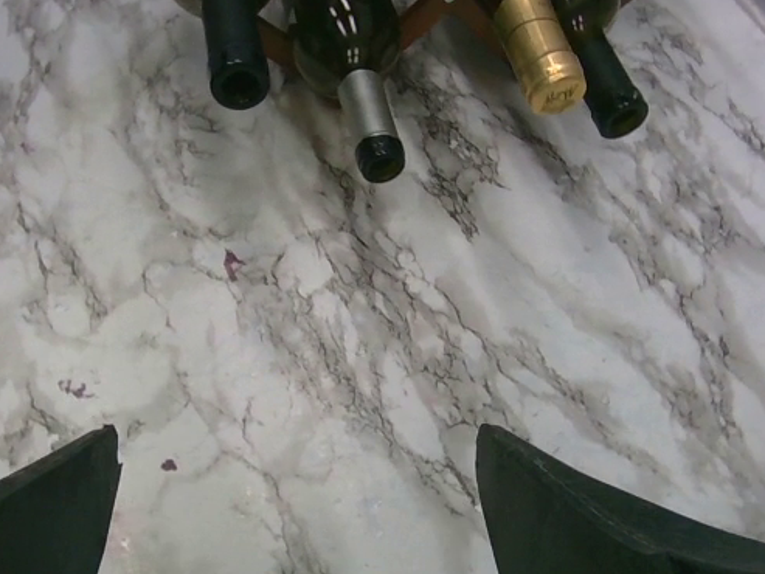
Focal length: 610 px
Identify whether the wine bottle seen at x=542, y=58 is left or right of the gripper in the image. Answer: Right.
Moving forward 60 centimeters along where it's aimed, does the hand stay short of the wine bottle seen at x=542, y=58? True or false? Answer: False.
